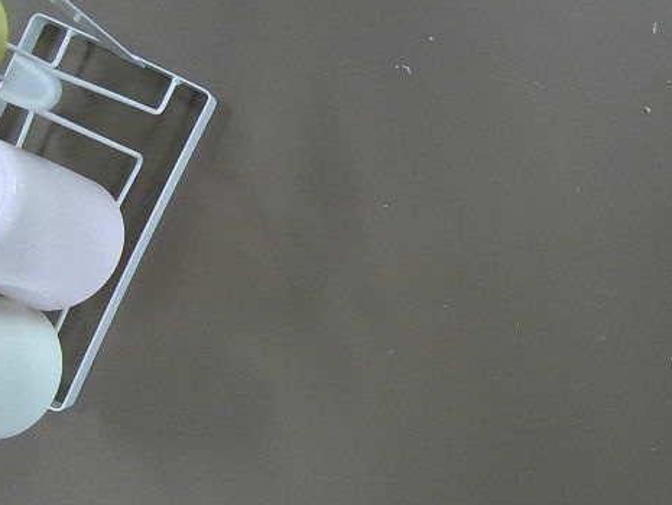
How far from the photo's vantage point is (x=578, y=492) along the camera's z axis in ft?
1.39

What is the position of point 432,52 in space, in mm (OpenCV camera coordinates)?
(65, -133, 446)

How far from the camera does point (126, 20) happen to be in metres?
0.46

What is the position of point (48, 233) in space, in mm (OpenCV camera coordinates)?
(-133, -9, 320)

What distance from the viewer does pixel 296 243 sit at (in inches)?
17.62

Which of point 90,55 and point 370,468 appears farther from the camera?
point 90,55

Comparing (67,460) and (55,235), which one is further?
(67,460)

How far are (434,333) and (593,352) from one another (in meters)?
0.10

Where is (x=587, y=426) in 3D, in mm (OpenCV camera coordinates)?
(162, 112, 425)

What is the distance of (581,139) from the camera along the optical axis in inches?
17.10

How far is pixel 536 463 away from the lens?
0.43 meters

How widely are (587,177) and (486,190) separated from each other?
6.7 centimetres

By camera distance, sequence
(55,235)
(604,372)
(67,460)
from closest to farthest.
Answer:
1. (55,235)
2. (604,372)
3. (67,460)

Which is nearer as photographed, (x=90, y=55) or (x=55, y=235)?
(x=55, y=235)

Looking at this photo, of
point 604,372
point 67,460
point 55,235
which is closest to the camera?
point 55,235

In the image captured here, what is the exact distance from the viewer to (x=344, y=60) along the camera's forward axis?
0.45 meters

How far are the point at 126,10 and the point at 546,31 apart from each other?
0.928 ft

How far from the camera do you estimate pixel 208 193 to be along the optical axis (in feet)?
1.49

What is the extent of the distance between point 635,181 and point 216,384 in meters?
0.30

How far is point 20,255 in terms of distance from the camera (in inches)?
12.37

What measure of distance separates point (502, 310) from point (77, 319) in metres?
0.28

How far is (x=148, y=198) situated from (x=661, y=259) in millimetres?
340

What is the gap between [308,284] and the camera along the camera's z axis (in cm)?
44.6
